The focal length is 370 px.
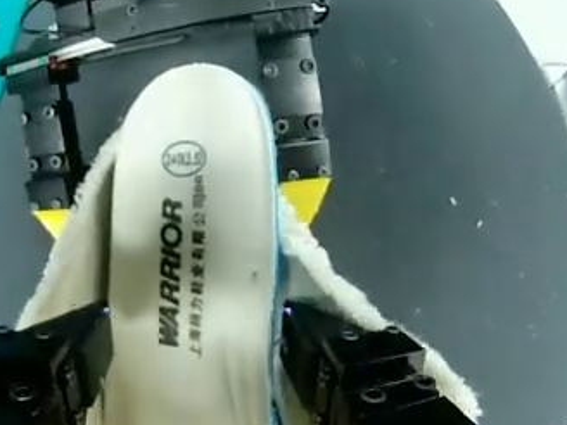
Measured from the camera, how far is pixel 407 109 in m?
0.18

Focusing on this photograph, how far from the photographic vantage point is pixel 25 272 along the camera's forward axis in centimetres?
15.9

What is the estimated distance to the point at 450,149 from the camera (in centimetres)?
17.4

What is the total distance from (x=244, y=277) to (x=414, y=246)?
0.09 meters

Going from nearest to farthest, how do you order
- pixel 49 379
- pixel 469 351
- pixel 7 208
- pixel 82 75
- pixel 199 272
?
pixel 49 379, pixel 199 272, pixel 469 351, pixel 7 208, pixel 82 75

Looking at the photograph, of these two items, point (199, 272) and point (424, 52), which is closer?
point (199, 272)

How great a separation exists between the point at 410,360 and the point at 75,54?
15.2 cm

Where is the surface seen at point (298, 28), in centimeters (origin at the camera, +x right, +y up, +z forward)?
(0.7, 6.0, 11.1)

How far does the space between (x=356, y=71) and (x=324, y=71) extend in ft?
0.06

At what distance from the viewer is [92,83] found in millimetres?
189

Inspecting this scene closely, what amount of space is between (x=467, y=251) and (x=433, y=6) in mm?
155

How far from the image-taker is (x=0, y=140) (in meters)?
0.18

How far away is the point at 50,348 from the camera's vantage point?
7.3 centimetres

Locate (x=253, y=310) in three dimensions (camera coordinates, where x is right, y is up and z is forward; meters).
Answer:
(-0.009, -0.030, 0.110)

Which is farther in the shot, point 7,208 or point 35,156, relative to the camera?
point 7,208

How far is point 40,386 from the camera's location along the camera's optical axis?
61 millimetres

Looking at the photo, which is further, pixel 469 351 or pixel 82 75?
pixel 82 75

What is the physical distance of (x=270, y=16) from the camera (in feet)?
0.35

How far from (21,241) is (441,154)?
229 mm

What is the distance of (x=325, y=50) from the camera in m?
0.19

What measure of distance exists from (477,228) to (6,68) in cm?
22.7

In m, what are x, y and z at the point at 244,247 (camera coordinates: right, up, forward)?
(-0.012, -0.011, 0.113)

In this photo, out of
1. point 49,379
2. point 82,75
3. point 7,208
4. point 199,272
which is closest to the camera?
point 49,379
